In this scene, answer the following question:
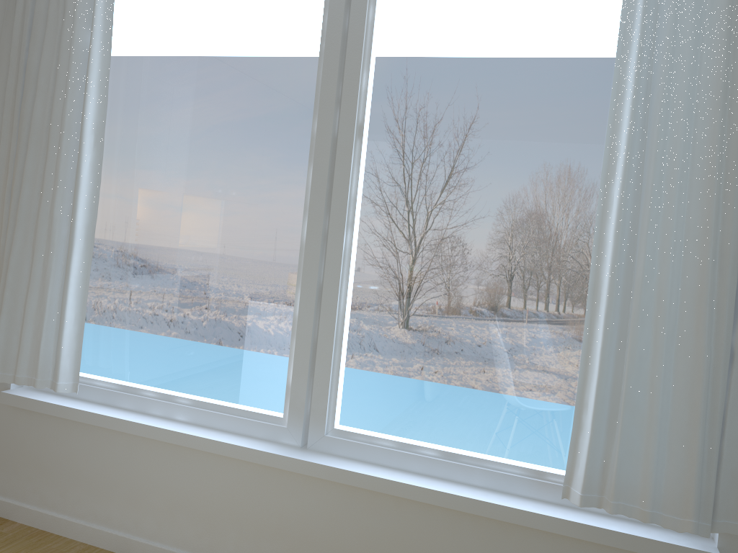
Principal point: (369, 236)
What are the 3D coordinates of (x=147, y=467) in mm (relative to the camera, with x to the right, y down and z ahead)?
(-874, 913, 2514)

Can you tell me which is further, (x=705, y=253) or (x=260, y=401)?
(x=260, y=401)

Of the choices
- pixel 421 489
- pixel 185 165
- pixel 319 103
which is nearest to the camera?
pixel 421 489

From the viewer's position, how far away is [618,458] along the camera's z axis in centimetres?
185

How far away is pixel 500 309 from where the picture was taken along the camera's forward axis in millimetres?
2188

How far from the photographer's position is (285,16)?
2.49 metres

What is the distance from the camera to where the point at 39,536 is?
8.56ft

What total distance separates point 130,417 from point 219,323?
51 cm

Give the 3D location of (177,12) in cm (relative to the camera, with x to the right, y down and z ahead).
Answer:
(-79, -93, 265)

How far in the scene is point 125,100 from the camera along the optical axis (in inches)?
107

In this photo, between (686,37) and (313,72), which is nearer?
(686,37)

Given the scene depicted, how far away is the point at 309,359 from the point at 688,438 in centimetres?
127

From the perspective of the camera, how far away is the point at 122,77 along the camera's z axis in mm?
2727

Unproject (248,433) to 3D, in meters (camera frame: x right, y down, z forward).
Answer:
(-0.46, 0.76, 2.45)

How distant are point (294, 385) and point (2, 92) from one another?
178cm

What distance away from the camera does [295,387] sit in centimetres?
239

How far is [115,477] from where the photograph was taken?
8.41 feet

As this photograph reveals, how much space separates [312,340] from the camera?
238cm

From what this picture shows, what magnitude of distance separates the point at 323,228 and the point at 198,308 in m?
0.64

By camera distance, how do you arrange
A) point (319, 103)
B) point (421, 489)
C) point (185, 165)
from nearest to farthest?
point (421, 489) → point (319, 103) → point (185, 165)

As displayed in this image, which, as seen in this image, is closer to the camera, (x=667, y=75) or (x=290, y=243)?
(x=667, y=75)

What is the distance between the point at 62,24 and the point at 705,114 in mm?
2421

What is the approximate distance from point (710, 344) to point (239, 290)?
5.38 feet
